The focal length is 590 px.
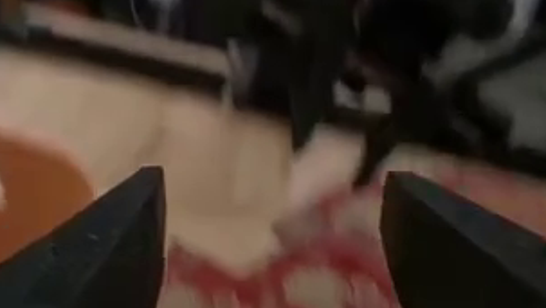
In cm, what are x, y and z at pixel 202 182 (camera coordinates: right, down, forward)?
(-6.4, 2.5, 52.8)

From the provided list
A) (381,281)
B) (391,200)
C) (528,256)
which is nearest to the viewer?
(528,256)

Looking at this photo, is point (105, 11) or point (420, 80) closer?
point (420, 80)

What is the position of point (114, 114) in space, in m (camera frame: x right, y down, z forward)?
(-0.170, -0.043, 0.612)

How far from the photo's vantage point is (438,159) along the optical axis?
72.7 cm

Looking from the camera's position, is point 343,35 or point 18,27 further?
point 18,27

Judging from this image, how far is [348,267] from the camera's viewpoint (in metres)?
0.437

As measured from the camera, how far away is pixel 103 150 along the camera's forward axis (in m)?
0.532

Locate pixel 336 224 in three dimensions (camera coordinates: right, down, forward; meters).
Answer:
(0.050, 0.056, 0.485)

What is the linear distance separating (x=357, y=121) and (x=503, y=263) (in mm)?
669

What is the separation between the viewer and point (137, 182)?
97 millimetres

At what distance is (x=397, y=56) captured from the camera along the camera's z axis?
375 mm

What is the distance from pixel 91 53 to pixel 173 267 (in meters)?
0.434

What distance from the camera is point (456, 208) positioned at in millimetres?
91

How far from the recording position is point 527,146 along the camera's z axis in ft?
2.587

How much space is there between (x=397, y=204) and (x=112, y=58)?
2.251ft

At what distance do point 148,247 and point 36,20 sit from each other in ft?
2.566

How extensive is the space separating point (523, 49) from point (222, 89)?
0.362 metres

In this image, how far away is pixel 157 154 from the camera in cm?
55.6

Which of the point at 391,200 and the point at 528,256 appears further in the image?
the point at 391,200

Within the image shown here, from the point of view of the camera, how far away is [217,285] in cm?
39.1

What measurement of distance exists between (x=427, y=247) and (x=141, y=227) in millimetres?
42

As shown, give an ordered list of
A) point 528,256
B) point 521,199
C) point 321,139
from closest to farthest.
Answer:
point 528,256 < point 521,199 < point 321,139
